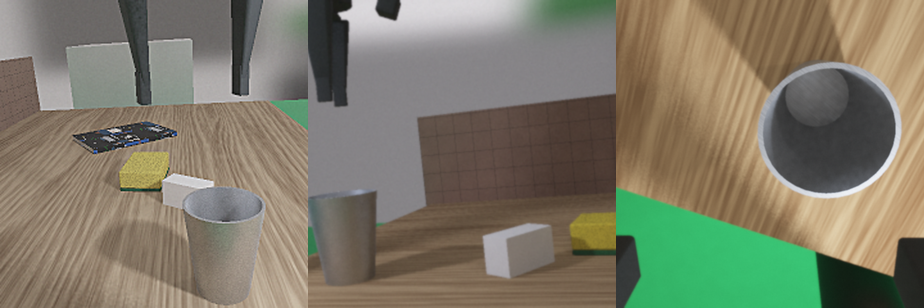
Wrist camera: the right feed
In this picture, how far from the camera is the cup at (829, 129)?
29.9 cm.
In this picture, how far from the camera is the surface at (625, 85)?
30.8 cm.
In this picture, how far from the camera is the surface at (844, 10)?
27.8 cm.
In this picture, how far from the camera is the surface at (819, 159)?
26.1 cm.
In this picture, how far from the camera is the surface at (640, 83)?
30.6 cm.
